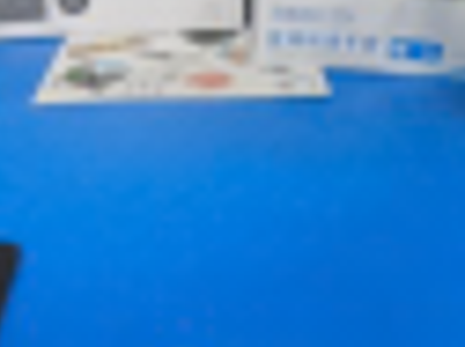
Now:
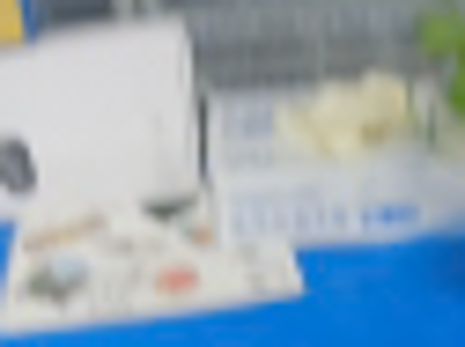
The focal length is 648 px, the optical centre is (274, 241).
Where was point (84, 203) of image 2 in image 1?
[131, 28]
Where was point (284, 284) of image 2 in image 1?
[312, 90]
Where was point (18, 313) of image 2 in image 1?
[54, 94]
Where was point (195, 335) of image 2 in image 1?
[223, 118]
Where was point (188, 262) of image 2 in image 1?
[222, 69]
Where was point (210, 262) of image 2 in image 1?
[243, 71]
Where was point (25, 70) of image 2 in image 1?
out of view
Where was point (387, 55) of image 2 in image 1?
out of view
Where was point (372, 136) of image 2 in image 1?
out of view
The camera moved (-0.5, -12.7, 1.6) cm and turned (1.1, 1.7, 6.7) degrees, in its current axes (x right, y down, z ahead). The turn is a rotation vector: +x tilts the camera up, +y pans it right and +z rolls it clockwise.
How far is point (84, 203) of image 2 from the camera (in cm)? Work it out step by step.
In image 1: (131, 28)
Lens distortion: too large to triangulate
Estimated depth ~ 51.2 cm
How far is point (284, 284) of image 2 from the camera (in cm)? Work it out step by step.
In image 1: (312, 90)
Lens distortion: small
With the camera's turn undone = (312, 90) rotated by (-1.1, -1.7, -6.7) degrees = (276, 101)
Disparity in y = 101 - 284 = -183 px
Pixels from centre = 101 - 241 = -140 px
Depth = (focal length * move down - pixels from centre * move ahead) / disparity = (648 * (-12.7) - (-140) * 1.6) / (-183) = (-8229.6 - (-224)) / (-183) = -8005.6 / (-183) = 43.7 cm
